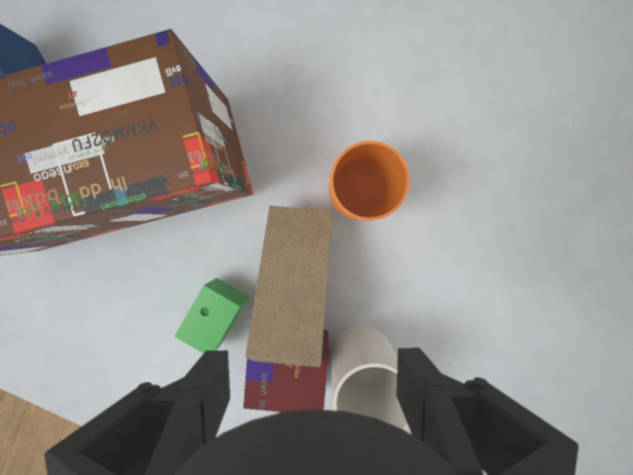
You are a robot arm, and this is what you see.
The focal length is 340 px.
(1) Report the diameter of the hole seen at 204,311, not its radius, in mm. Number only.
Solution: 9
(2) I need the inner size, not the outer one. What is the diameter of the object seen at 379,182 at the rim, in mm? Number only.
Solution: 62
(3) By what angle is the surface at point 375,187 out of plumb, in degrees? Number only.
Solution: 90
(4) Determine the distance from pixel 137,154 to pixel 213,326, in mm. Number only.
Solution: 189
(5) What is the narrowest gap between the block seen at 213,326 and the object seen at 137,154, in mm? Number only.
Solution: 81
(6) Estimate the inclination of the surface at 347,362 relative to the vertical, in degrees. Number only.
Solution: 0
